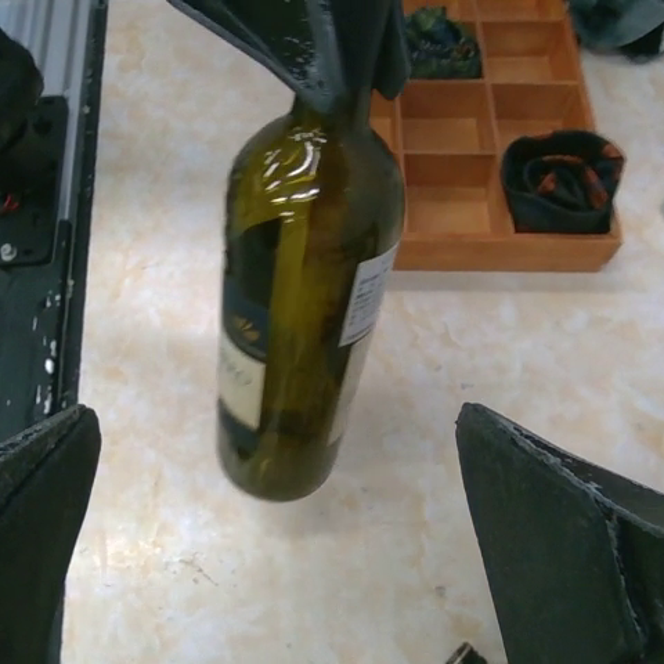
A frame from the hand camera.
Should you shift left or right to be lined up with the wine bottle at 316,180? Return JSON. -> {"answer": "right"}
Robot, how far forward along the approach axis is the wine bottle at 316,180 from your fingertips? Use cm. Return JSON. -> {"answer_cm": 10.4}
